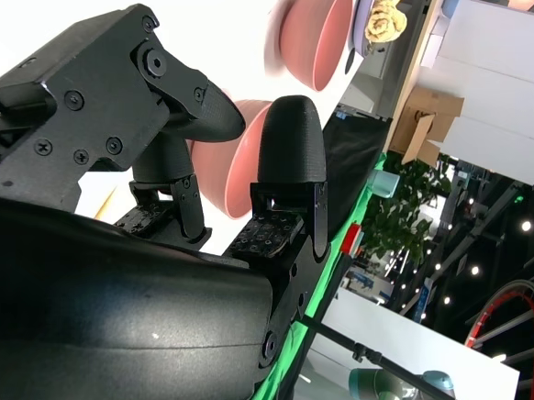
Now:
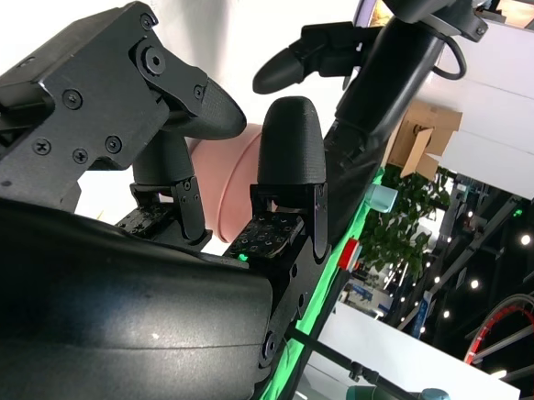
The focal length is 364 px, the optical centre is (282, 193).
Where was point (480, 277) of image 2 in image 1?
[480, 263]
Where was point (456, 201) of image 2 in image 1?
[457, 188]
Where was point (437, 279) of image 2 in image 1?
[437, 266]
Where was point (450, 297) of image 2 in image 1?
[451, 284]
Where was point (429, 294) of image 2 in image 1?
[430, 281]
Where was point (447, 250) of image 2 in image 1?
[448, 237]
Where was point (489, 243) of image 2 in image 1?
[490, 230]
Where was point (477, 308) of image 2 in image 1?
[477, 294]
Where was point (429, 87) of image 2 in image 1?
[431, 73]
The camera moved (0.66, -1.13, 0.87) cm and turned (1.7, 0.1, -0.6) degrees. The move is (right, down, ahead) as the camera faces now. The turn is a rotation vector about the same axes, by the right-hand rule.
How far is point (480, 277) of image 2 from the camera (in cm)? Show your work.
Match in image 1: (480, 263)
Lens distortion: small
With the camera's turn undone = (480, 263) rotated by (-1.7, -0.1, 0.6) degrees = (480, 276)
Shift in y = 276 - 277 = -1 px, too small to triangulate
Depth ≈ 487.9 cm
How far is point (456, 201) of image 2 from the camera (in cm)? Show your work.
Match in image 1: (457, 188)
Lens distortion: small
With the camera's turn undone = (457, 188) rotated by (-1.7, -0.1, 0.6) degrees = (456, 201)
Shift in x = 456 - 456 = 0 px, too small to triangulate
Depth ≈ 497.9 cm
